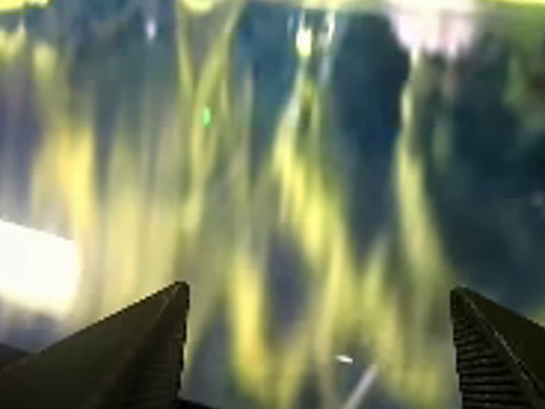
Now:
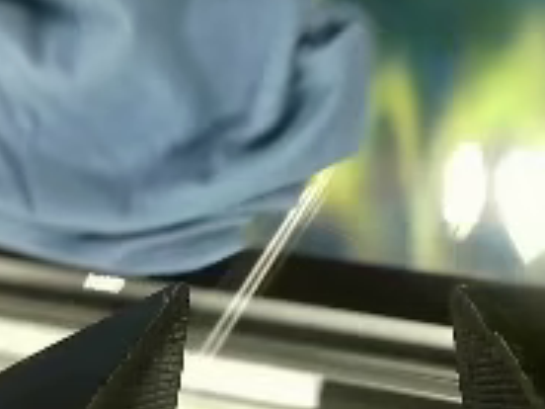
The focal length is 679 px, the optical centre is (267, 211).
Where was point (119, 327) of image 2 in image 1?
on the gripper
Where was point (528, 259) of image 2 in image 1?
out of view
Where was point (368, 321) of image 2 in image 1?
out of view
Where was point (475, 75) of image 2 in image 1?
hidden
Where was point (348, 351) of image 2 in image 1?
out of view
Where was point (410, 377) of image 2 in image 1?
out of view
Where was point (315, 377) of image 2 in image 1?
out of view
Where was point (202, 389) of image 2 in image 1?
out of view
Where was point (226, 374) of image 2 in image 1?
out of view
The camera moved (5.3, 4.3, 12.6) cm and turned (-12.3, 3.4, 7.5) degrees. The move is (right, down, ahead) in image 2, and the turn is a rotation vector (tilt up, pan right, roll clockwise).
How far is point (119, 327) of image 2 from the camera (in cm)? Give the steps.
In image 1: it moves with the camera, so can't triangulate
Depth by eye: about 13.9 cm
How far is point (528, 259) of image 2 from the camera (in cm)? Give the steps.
In image 1: out of view, so can't triangulate
Depth by eye: about 35.0 cm
